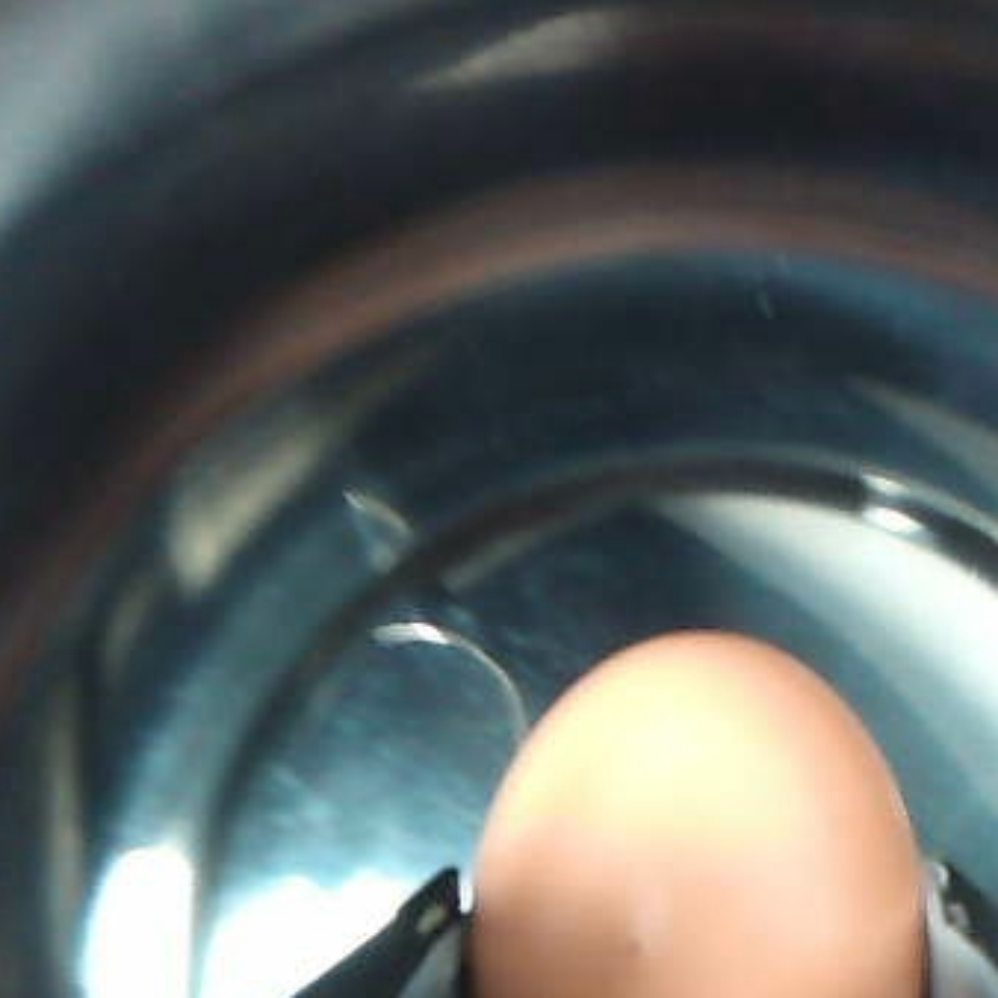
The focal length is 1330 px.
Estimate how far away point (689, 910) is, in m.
0.103
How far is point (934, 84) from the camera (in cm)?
13.2
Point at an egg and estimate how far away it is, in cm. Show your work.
Location: (695, 928)
Endpoints: (467, 950), (922, 950)
Size in pixels = 922 − 467 = 455 px
Physical size ≈ 3.8 cm
Distance = focal length × physical size / size in pixels = 1330 × 3.8 / 455 = 11.1 cm
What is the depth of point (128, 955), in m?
0.180
